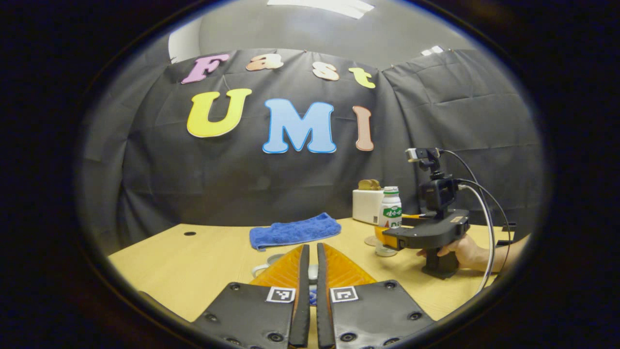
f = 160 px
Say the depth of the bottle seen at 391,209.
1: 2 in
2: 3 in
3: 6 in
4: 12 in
4

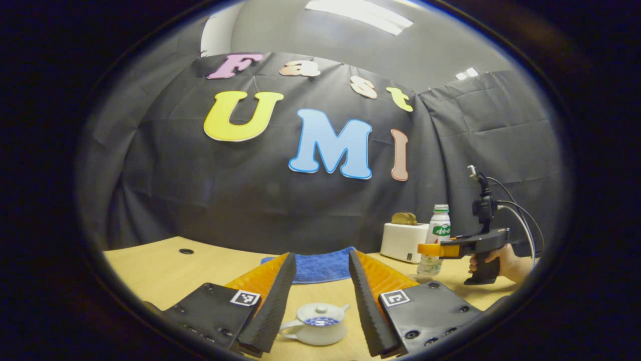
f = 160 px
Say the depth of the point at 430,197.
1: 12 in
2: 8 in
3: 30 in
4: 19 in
3

